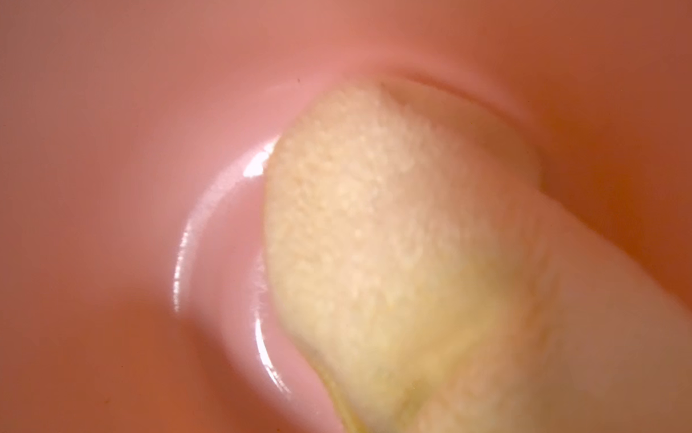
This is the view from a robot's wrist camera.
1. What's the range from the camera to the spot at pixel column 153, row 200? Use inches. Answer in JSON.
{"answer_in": 5.0}
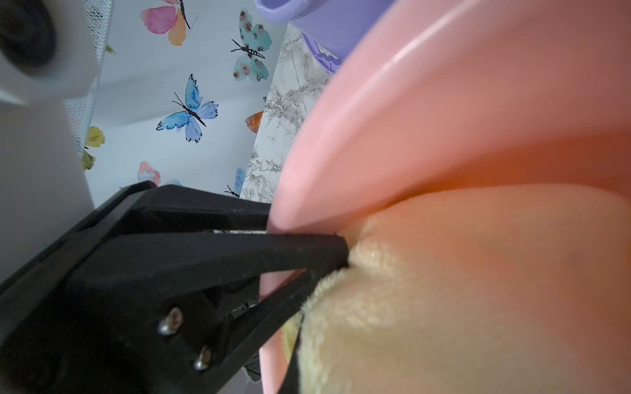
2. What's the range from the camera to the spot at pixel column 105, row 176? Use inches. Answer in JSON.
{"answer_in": 19.0}
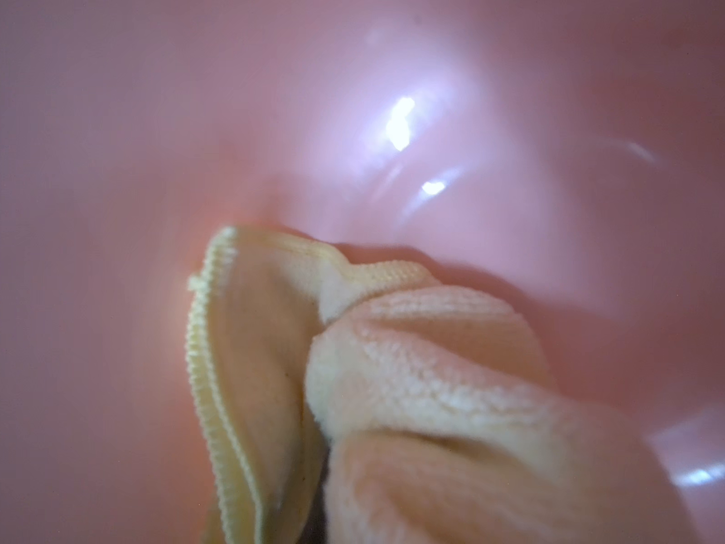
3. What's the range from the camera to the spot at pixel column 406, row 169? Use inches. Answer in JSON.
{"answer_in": 3.5}
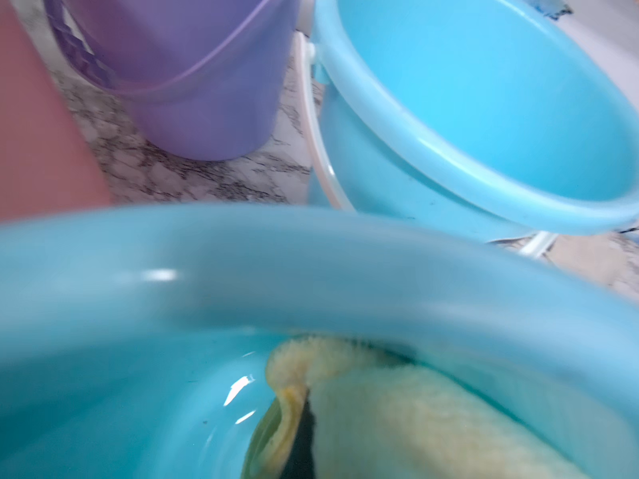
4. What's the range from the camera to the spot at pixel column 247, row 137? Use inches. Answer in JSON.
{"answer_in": 9.6}
